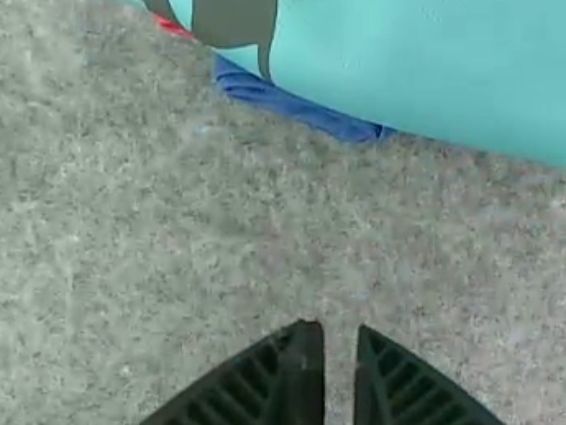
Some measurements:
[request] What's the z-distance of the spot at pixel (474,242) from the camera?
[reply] 0.24 metres
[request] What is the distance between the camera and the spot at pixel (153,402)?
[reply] 0.26 metres
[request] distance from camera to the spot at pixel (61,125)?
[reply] 0.24 metres
